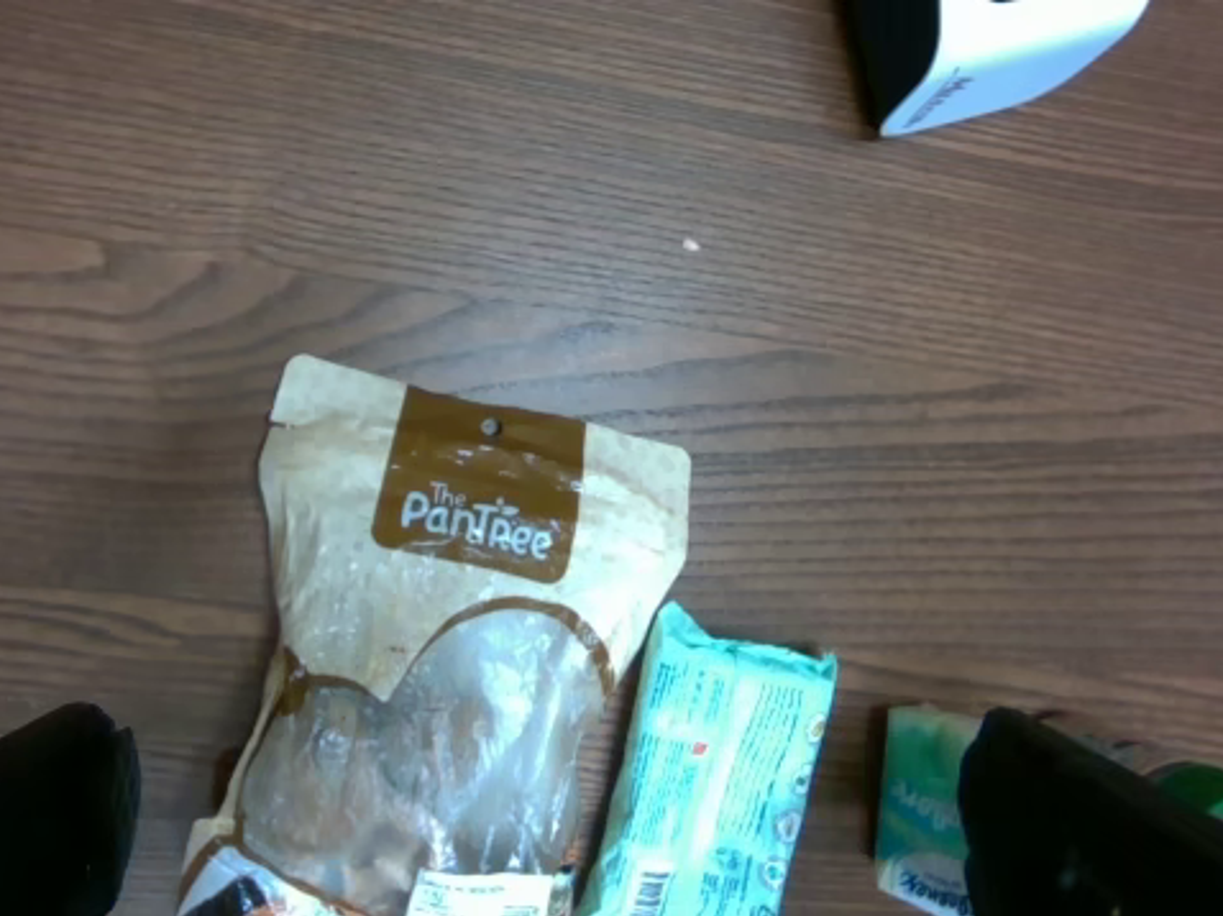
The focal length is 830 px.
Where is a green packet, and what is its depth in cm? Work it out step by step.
Pixel: (733, 707)
Edges: (625, 760), (804, 806)
Size in pixels = sqrt((804 - 625)^2 + (806 - 760)^2) = 185 px
Real size: about 7.1 cm
Distance from the camera = focal length * real size / size in pixels = 830 * 7.1 / 185 = 31.9 cm
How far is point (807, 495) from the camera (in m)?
0.338
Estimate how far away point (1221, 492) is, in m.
0.373
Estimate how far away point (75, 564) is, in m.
0.291
